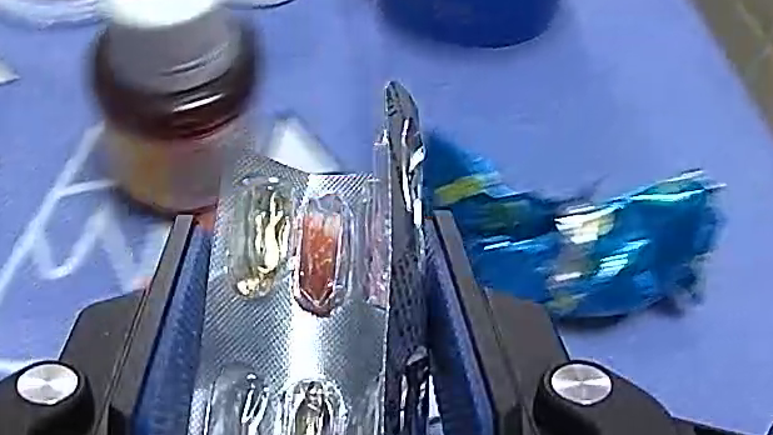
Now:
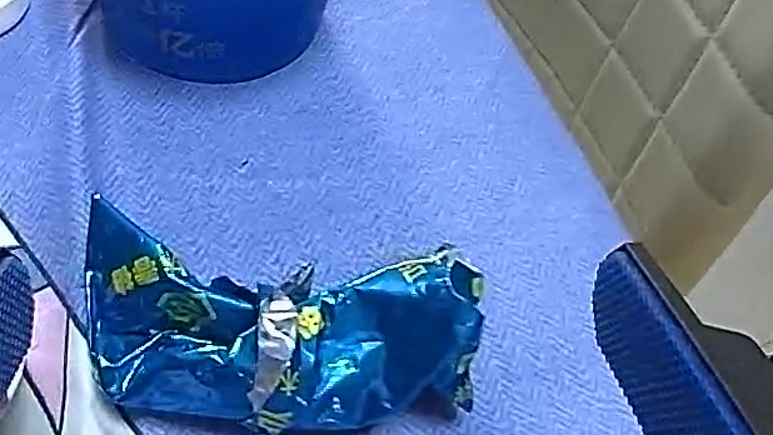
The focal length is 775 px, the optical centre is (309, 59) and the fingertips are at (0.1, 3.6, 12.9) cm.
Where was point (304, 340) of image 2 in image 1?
[600, 236]
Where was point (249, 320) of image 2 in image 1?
[546, 225]
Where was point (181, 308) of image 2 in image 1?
[494, 216]
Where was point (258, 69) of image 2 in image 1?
[517, 37]
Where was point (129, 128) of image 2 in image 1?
[419, 81]
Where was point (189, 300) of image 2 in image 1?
[500, 210]
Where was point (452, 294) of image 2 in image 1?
[699, 204]
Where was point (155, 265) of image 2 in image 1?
[475, 183]
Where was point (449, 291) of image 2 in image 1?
[698, 202]
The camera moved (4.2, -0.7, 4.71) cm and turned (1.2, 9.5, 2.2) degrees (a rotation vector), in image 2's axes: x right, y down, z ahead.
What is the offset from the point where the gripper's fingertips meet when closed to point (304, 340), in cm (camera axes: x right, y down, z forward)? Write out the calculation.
In image 1: (600, 236)
Lens distortion: too large to triangulate
Estimated depth ≈ 13.5 cm
Right of the camera ≈ -0.1 cm
Down from the camera ≈ 5.2 cm
From the fingertips = (right, down, depth) − fingertips = (-0.1, 5.2, 13.5) − (0.1, 3.6, 12.9) = (-0.2, 1.6, 0.6) cm
Would the fingertips close on that exact spot? maybe
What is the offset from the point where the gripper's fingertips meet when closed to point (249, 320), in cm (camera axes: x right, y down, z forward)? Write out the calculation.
In image 1: (546, 225)
Lens distortion: too large to triangulate
Estimated depth ≈ 13.8 cm
Right of the camera ≈ -1.1 cm
Down from the camera ≈ 4.9 cm
From the fingertips = (right, down, depth) − fingertips = (-1.1, 4.9, 13.8) − (0.1, 3.6, 12.9) = (-1.2, 1.3, 0.9) cm
Would the fingertips close on that exact spot? maybe
